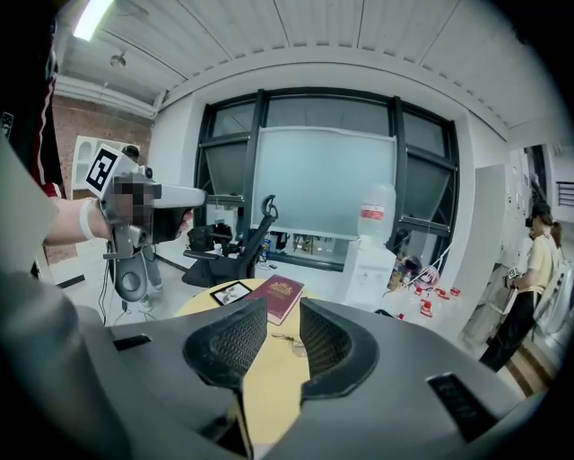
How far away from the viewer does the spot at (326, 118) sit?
about 132.7 cm

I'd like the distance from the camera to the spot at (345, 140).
about 127.5 cm

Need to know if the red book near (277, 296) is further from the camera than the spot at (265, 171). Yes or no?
no

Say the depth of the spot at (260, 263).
about 156.7 cm

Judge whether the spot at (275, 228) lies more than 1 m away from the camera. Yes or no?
yes

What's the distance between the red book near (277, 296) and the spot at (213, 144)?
about 201.1 cm

